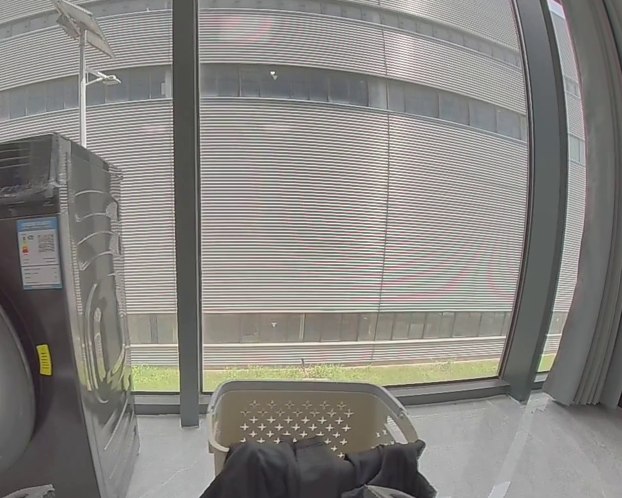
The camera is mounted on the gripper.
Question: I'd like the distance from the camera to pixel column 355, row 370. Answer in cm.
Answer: 132.2 centimeters or so.

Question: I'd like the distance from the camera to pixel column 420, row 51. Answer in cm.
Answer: 127.8 centimeters or so.

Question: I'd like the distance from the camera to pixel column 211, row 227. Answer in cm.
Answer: 110.3 centimeters or so.

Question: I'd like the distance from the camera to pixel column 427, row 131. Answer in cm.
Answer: 131.5 centimeters or so.

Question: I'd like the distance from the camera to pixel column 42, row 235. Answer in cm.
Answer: 38.6 centimeters or so.

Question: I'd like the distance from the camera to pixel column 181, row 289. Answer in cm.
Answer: 94.2 centimeters or so.

